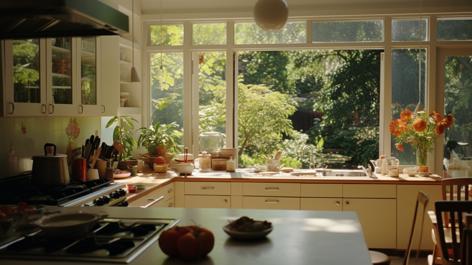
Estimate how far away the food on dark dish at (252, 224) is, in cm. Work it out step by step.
Endpoints: (229, 223), (271, 225)
Actual size ≈ 15.9 cm
Size in pixels = √((271 - 229)² + (225 - 223)²) = 42 px
Focal length ≈ 410 px
Depth = focal length × actual size / size in pixels = 410 × 15.9 / 42 = 155.2 cm
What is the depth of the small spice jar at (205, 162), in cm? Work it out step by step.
Endpoints: (204, 153), (204, 170)
Actual size ≈ 18.5 cm
Size in pixels = 170 - 153 = 17 px
Depth = focal length × actual size / size in pixels = 410 × 18.5 / 17 = 446.2 cm
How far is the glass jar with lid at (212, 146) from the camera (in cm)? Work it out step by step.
Endpoints: (211, 131), (211, 158)
Actual size ≈ 30.5 cm
Size in pixels = 158 - 131 = 27 px
Depth = focal length × actual size / size in pixels = 410 × 30.5 / 27 = 463.1 cm
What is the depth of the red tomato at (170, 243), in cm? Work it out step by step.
Endpoints: (174, 226), (174, 256)
Actual size ≈ 9.4 cm
Size in pixels = 256 - 226 = 30 px
Depth = focal length × actual size / size in pixels = 410 × 9.4 / 30 = 128.5 cm
